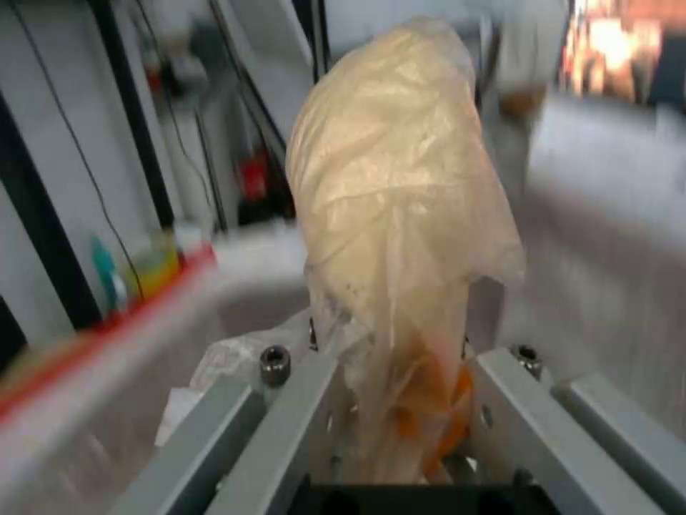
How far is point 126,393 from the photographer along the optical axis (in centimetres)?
18.7

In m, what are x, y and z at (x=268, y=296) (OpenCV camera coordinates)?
(-0.049, 0.020, 0.221)

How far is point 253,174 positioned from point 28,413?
2.474 meters

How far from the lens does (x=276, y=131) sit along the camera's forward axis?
2.618m

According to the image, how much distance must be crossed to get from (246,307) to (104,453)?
9.4 centimetres

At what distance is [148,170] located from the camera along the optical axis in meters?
1.179

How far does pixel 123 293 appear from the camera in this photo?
3.006 feet

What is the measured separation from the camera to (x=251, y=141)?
2631 mm

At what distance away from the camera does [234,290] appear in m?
0.215

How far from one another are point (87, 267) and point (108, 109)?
1.265ft

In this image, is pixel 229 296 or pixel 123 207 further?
pixel 123 207

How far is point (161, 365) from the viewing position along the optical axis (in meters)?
0.196

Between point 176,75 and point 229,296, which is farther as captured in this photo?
point 176,75

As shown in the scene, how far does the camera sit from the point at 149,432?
20.2 cm

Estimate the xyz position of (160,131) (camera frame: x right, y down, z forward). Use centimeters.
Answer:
(-79.2, -39.7, 147.3)

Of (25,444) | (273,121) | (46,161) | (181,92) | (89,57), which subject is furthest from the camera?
(273,121)
